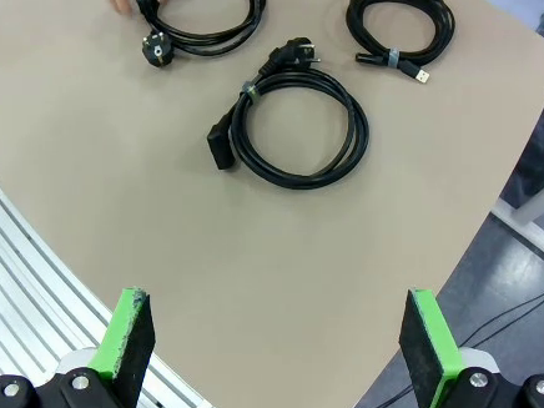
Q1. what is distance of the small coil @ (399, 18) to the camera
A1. Around 528 millimeters.

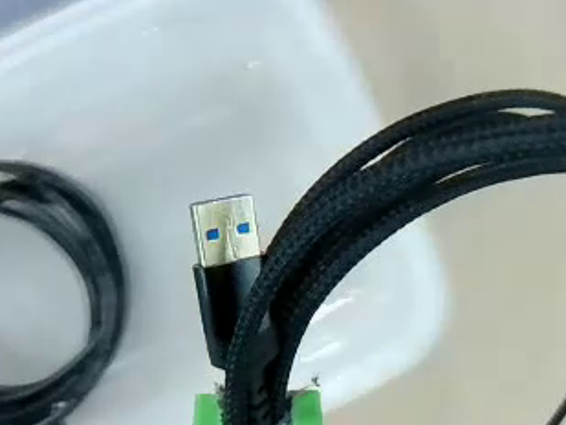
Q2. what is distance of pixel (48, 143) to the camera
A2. Around 384 millimeters.

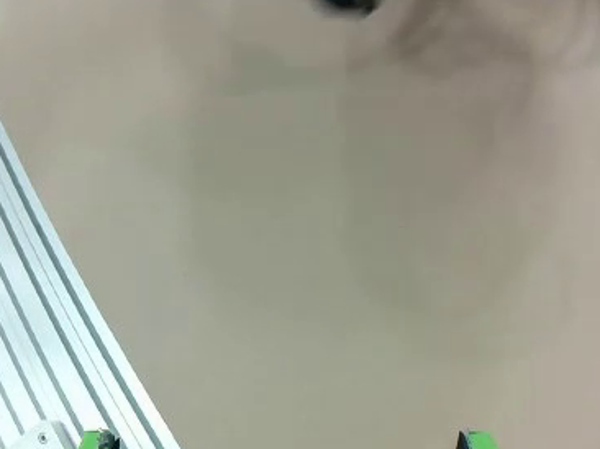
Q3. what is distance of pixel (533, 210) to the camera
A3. Around 311 millimeters.

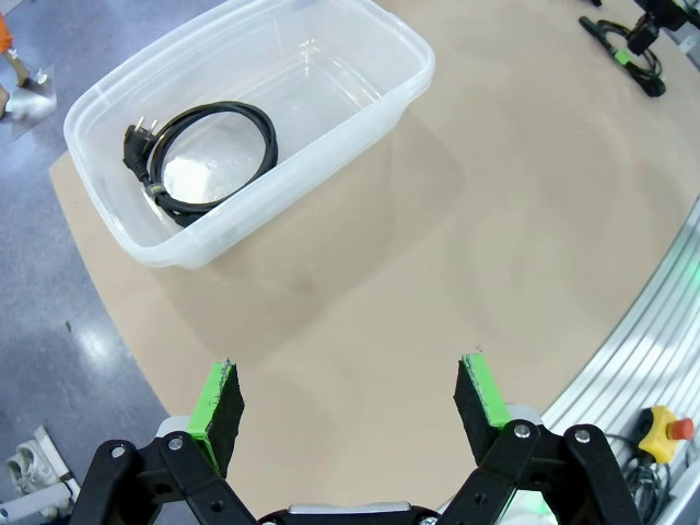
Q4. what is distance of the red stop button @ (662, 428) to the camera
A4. Around 463 millimeters.

